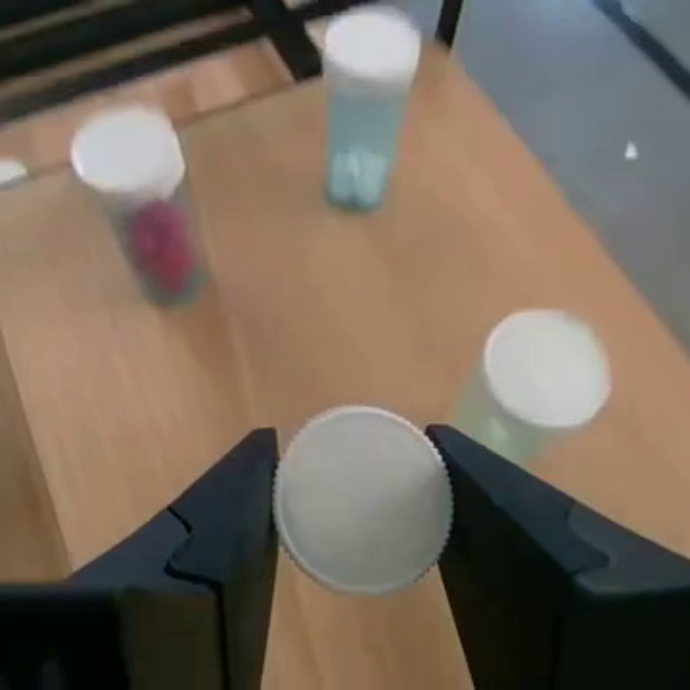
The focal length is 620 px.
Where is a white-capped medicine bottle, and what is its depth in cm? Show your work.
Position in the image: (365, 501)
Opposite edges: (364, 407), (364, 595)
Size in the image = 595 - 407 = 188 px
Physical size ~ 2.6 cm
Depth = focal length * physical size / size in the image = 620 * 2.6 / 188 = 8.6 cm
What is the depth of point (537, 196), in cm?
22.3
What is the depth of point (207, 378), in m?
0.191
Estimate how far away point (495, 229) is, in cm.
21.6
